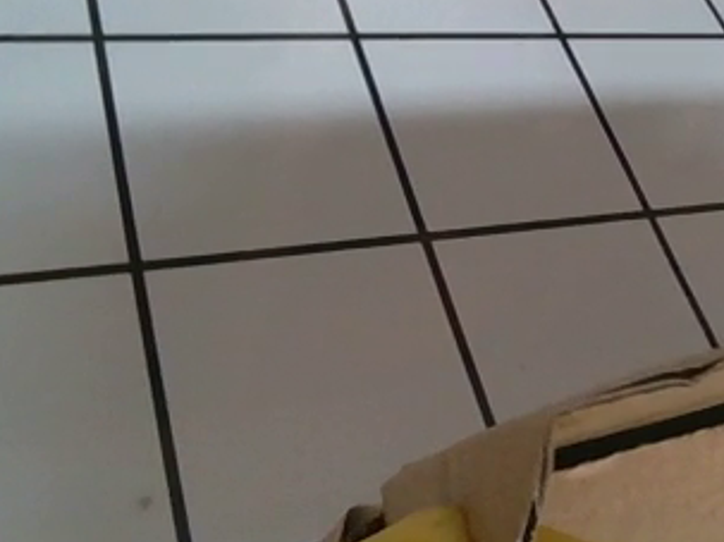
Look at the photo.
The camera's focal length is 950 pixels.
lens-to-spot at (416,387) distance: 0.308 meters
farther of the spot at (383,20) and the spot at (242,411): the spot at (383,20)
the spot at (651,149) depth: 0.395 meters
the spot at (610,287) observed depth: 0.349 meters
camera range to the spot at (543,402): 0.316 meters
camera-to-spot at (261,216) distance: 0.331 meters
the spot at (242,411) to the spot at (543,402) dist: 0.100 meters
